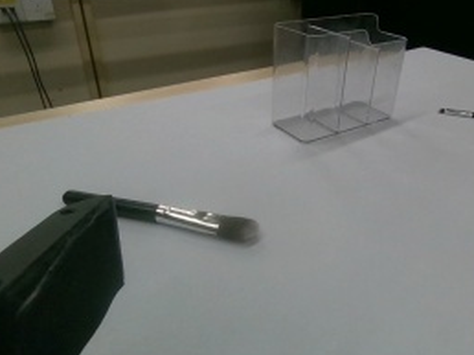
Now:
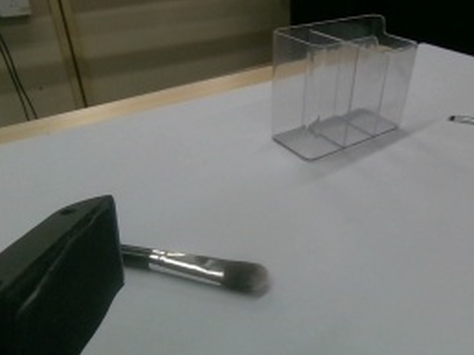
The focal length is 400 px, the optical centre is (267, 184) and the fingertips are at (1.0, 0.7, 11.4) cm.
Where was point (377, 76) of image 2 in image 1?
[368, 67]
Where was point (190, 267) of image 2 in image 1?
[190, 220]
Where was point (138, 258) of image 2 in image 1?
[146, 211]
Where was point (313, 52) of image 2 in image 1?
[310, 44]
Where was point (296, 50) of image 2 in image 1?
[295, 42]
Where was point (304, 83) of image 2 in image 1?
[301, 74]
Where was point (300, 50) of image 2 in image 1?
[298, 43]
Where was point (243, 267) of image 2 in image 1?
[237, 221]
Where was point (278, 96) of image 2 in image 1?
[277, 85]
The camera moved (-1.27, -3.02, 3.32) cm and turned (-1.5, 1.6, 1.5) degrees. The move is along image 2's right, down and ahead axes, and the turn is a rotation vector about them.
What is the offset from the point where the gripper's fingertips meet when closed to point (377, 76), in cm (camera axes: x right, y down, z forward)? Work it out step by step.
Same point in image 1: (368, 67)
Lens distortion: small
With the camera's turn undone = (368, 67) rotated by (1.5, -1.6, -1.5) degrees = (354, 54)
Shift in x = 354 - 377 = -23 px
Pixels from centre = 354 - 267 = 87 px
Depth = (focal length * move right - pixels from centre * move ahead) / shift = (400 * (-1.27) - 87 * 3.32) / (-23) = (-508 - 288.84) / (-23) = -796.84 / (-23) = 34.6 cm
Right of the camera = (x - centre x) * depth / focal length = (377 - 267) * 34.6 / 400 = 9.5 cm
Down from the camera = (y - centre y) * depth / focal length = (76 - 184) * 34.6 / 400 = -9.3 cm
From the fingertips = (right, down, depth) - fingertips = (9.5, -9.3, 34.6) - (1.0, 0.7, 11.4) = (8.5, -10.0, 23.2) cm
Would the fingertips close on that exact spot? no
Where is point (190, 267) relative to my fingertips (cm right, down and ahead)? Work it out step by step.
Same point in image 1: (190, 220)
Lens distortion: small
With the camera's turn undone = (190, 220) rotated by (1.5, -1.6, -1.5) degrees = (179, 212)
Shift in y = 212 - 267 = -55 px
Pixels from centre = 212 - 184 = 28 px
Depth = (focal length * move down - pixels from centre * move ahead) / shift = (400 * (-3.02) - 28 * 3.32) / (-55) = (-1208 - 92.96) / (-55) = -1300.96 / (-55) = 23.7 cm
Right of the camera = (x - centre x) * depth / focal length = (190 - 267) * 23.7 / 400 = -4.6 cm
Down from the camera = (y - centre y) * depth / focal length = (267 - 184) * 23.7 / 400 = 4.9 cm
From the fingertips = (right, down, depth) - fingertips = (-4.6, 4.9, 23.7) - (1.0, 0.7, 11.4) = (-5.6, 4.2, 12.3) cm
Would the fingertips close on that exact spot? no
